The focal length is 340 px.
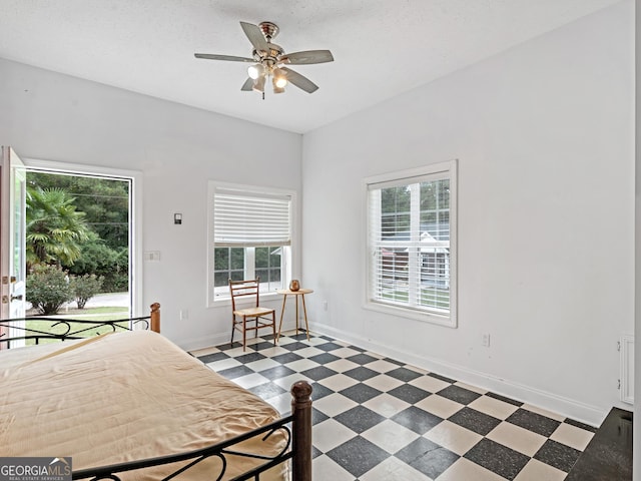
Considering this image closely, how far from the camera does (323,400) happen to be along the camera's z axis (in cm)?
280

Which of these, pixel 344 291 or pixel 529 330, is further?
pixel 344 291

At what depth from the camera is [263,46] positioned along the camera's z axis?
2293 mm

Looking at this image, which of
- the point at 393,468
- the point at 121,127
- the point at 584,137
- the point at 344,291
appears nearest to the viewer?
the point at 393,468

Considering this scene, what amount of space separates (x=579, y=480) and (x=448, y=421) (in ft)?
3.33

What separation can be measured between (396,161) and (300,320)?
2.66 m

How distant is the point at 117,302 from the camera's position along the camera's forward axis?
6.65 metres

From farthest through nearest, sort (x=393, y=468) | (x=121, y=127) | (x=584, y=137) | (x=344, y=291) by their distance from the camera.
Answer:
(x=344, y=291)
(x=121, y=127)
(x=584, y=137)
(x=393, y=468)

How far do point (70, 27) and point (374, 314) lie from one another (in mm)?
3814

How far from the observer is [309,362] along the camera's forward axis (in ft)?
12.0

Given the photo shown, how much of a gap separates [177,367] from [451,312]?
8.07ft

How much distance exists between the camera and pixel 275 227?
489 cm

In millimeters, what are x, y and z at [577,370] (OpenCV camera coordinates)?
(1866, 942, 2486)

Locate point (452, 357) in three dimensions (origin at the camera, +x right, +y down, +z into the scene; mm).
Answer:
(1254, 1111, 3258)

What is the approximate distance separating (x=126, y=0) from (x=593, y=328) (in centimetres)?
390

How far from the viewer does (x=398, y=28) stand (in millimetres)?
2578

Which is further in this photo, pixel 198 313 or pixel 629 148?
pixel 198 313

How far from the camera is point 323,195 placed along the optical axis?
188 inches

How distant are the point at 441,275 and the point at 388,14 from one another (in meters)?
2.31

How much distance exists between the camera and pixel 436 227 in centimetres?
346

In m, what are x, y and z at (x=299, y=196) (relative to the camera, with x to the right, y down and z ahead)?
(-0.31, -0.65, 5.09)

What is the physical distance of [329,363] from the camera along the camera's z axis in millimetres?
3637
